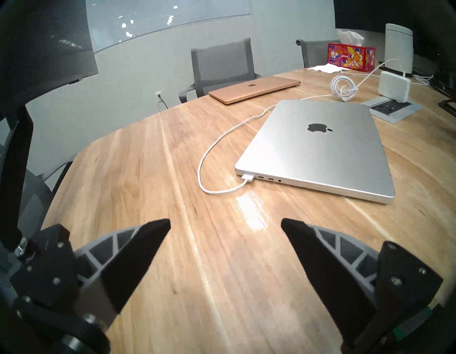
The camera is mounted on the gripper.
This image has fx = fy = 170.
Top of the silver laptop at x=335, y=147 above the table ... 1.8 centimeters.
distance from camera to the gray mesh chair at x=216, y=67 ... 123.3 centimeters.
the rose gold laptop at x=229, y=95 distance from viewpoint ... 59.7 centimeters.
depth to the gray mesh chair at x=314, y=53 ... 88.3 centimeters.
